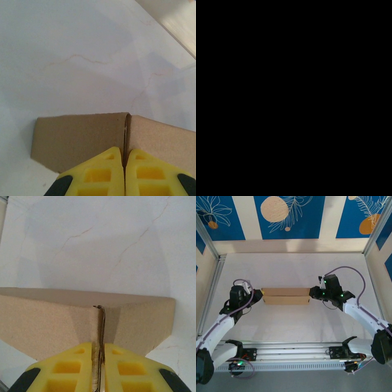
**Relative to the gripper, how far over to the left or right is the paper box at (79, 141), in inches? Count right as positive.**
-1.4

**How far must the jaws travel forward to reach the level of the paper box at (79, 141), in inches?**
1.1

